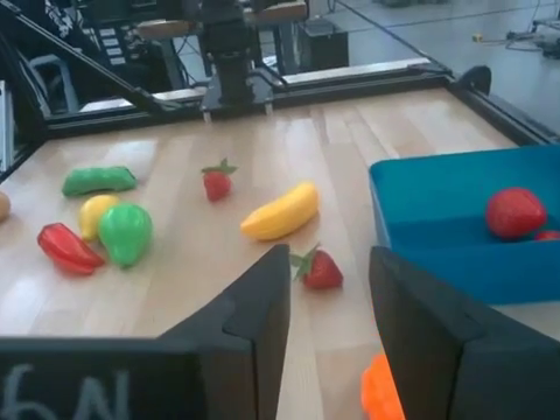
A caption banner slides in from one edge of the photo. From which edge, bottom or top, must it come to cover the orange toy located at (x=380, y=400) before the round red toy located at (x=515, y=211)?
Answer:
bottom
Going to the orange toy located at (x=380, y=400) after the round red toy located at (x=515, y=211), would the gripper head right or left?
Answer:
left
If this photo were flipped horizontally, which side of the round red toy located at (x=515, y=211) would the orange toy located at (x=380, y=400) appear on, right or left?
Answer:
right
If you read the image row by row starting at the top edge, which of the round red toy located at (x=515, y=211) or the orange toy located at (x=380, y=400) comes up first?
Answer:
the round red toy
